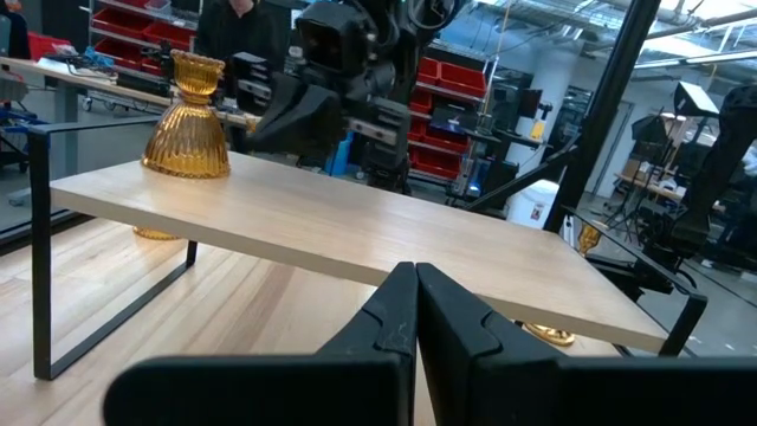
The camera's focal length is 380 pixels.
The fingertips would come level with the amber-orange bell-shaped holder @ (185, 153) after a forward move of 7.6 inches.
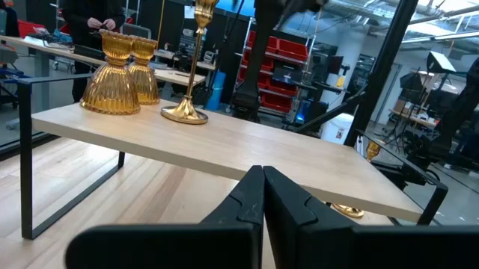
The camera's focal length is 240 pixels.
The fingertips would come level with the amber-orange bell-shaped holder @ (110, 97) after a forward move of 7.4 inches.
